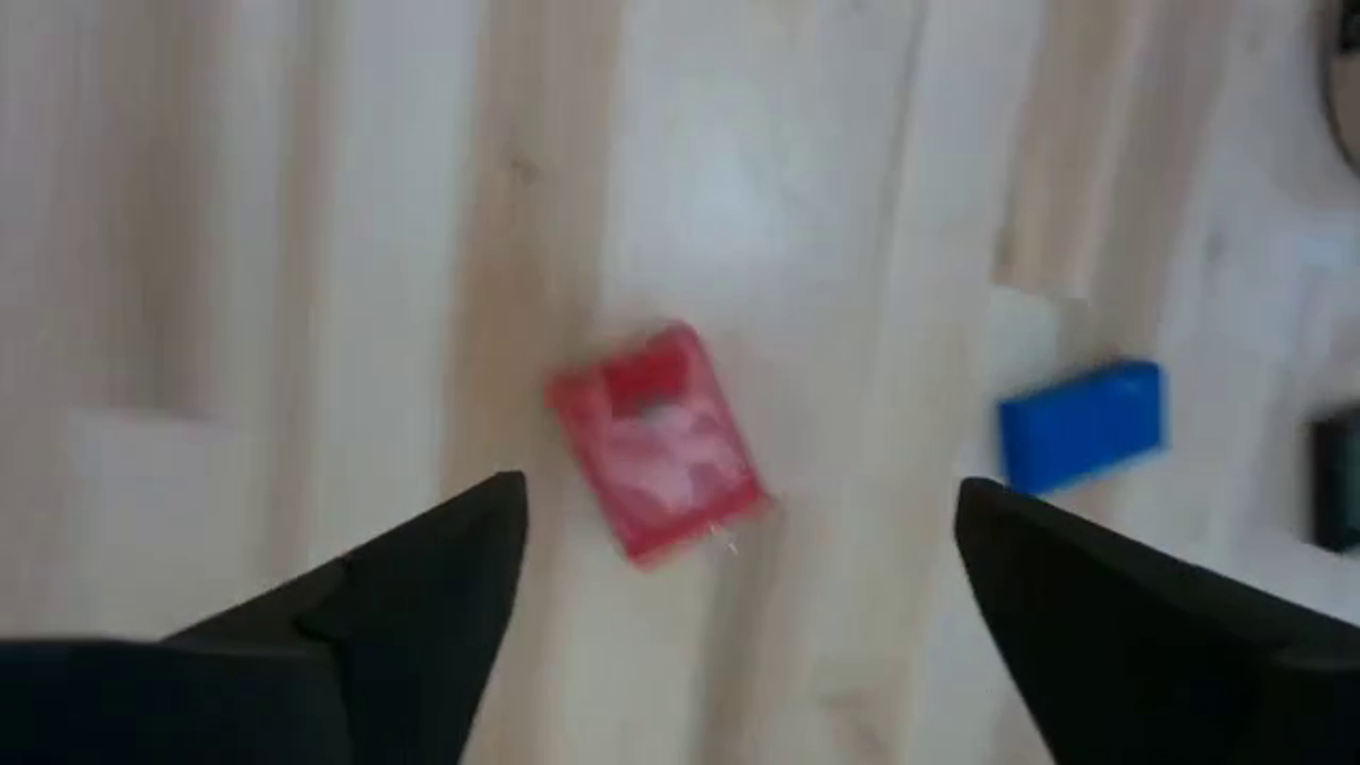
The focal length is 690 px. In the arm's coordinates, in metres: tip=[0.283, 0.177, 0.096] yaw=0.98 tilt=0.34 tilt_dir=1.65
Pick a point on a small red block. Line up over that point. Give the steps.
Small red block: at (653, 443)
Where the gripper would land: (641, 409)
Gap right in the picture ≈ 0.003 m
Gap up in the picture ≈ -0.009 m
Picture right, in the arm's axes = (cos(yaw), sin(yaw)) = (cos(0.98), sin(0.98)) = (0.557, 0.830)
Picture up, in the arm's axes = (-sin(yaw), cos(yaw)) = (-0.830, 0.557)
Move = gap right × picture right + gap up × picture up = 0.003 × (0.557, 0.830) + (-0.009) × (-0.830, 0.557) = (0.009, -0.003) m
Target = tip + move = (0.283, 0.177) + (0.009, -0.003) = (0.292, 0.174) m
Distance to move = √(0.009² + (-0.003)²) = 0.009 m
Already lined up (within 0.02 m)? 0.009 < 0.02, so yes
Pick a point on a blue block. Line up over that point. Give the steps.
Blue block: at (1080, 421)
Where the gripper would land: (641, 409)
Gap right in the picture ≈ 0.163 m
Gap up in the picture ≈ -0.015 m
Picture right, in the arm's axes = (cos(yaw), sin(yaw)) = (cos(0.98), sin(0.98)) = (0.557, 0.830)
Picture up, in the arm's axes = (-sin(yaw), cos(yaw)) = (-0.830, 0.557)
Move = gap right × picture right + gap up × picture up = 0.163 × (0.557, 0.830) + (-0.015) × (-0.830, 0.557) = (0.103, 0.127) m
Target = tip + move = (0.283, 0.177) + (0.103, 0.127) = (0.386, 0.304) m
Distance to move = √(0.103² + 0.127²) = 0.164 m
Already lined up (within 0.02 m)? 0.164 ≥ 0.02, so no
